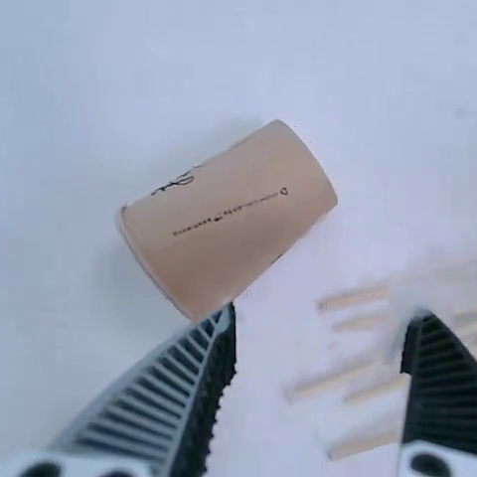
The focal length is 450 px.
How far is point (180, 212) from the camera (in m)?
0.189
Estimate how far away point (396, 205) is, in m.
0.232
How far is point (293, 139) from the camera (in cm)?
19.2
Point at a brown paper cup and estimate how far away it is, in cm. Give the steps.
Position in the image: (229, 215)
Endpoints: (146, 271), (322, 168)
Size in pixels = √((322 − 146)² + (271 − 168)²) = 204 px
Real size ≈ 8.6 cm
Distance from the camera = focal length × real size / size in pixels = 450 × 8.6 / 204 = 19.0 cm
